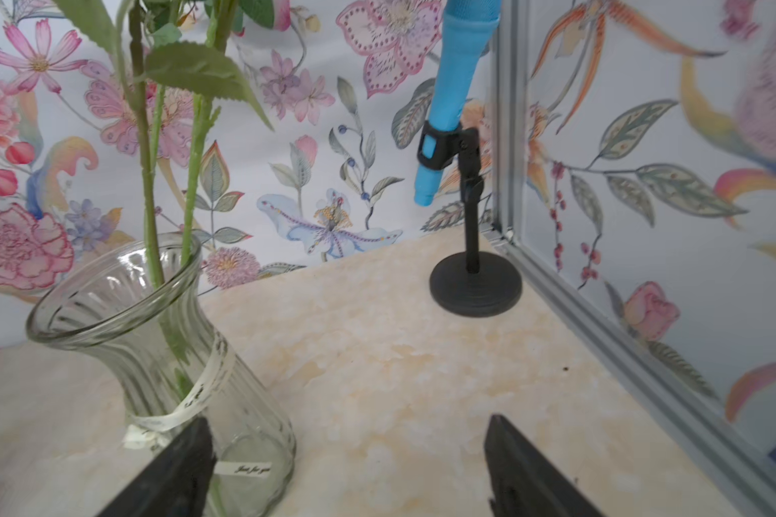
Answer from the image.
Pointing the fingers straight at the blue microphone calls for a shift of 10.4 cm to the right and 12.5 cm up.
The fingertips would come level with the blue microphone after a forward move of 28.1 cm.
